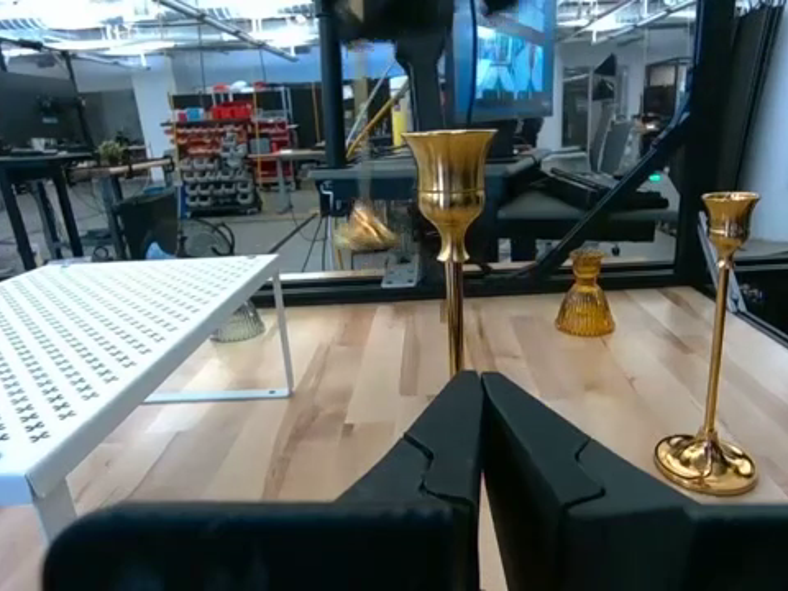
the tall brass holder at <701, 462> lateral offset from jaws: right: 7.2 inches
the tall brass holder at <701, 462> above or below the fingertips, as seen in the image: below
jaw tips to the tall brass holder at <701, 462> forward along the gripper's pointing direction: 8.6 inches
